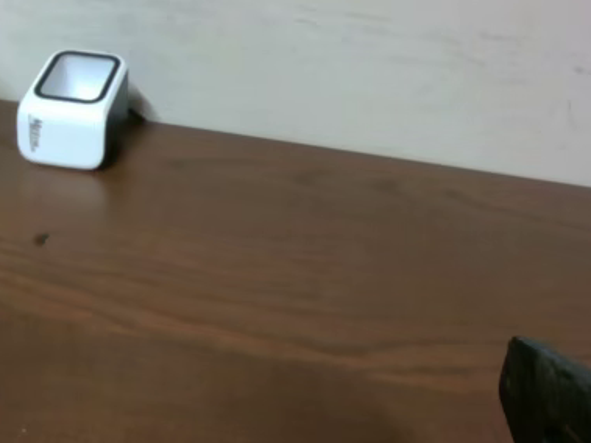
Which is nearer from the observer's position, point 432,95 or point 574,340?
point 574,340

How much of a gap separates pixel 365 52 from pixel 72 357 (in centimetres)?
43.7

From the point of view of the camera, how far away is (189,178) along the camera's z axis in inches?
19.67

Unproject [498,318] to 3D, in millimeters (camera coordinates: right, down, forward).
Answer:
(147, 71, 392)

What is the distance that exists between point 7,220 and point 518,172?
55.6 centimetres

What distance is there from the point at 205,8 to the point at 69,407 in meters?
0.44

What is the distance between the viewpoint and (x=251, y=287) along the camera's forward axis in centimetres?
37.5

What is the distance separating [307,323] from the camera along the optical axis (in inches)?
13.91

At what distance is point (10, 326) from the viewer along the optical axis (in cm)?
30.3

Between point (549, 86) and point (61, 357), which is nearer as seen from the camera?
point (61, 357)

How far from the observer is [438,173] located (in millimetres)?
597

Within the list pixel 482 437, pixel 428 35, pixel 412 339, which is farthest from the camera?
pixel 428 35

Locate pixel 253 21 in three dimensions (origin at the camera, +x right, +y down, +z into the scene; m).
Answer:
(-0.048, -0.222, 0.551)

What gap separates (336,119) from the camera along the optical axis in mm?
606

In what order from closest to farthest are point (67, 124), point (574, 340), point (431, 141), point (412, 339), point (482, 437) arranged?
point (482, 437) → point (412, 339) → point (574, 340) → point (67, 124) → point (431, 141)

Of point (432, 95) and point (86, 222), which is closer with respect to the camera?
point (86, 222)

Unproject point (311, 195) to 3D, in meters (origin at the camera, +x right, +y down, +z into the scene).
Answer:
(0.014, -0.026, 0.509)

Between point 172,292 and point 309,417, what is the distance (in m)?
0.13

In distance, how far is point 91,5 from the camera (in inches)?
21.57

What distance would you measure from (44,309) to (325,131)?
393 millimetres

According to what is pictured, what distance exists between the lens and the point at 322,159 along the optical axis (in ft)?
1.92

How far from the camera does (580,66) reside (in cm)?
56.5

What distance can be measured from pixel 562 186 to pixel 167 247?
465 mm
